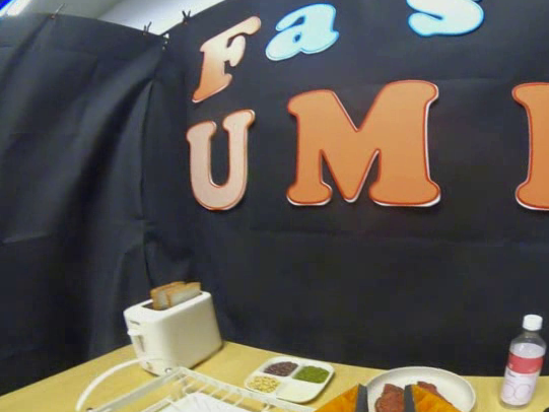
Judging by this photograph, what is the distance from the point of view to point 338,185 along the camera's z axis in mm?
701

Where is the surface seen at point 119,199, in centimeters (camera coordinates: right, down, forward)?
(-54.2, -4.5, 105.8)

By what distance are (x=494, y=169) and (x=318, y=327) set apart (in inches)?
22.09

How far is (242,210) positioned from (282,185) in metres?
0.151

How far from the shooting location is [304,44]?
775 mm

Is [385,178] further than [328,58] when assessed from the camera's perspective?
No

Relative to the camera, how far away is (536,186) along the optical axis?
1.483 feet

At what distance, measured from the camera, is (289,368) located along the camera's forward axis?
0.590 m

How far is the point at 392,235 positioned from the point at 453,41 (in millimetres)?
498

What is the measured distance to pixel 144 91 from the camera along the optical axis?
113.0 centimetres

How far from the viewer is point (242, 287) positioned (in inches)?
35.06

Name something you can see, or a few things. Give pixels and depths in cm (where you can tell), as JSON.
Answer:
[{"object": "round white plate", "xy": [453, 387], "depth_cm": 41.8}, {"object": "clear bottle", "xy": [525, 363]}, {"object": "divided white dish", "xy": [288, 376], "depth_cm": 55.6}, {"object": "white toaster", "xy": [173, 331], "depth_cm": 60.8}]

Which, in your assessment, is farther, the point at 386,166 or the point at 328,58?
the point at 328,58

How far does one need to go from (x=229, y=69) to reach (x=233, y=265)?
25.77 inches

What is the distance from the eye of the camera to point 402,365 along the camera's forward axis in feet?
1.984

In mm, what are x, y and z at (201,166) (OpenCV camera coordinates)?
(-224, -135, 981)

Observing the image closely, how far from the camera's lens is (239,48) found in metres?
0.922
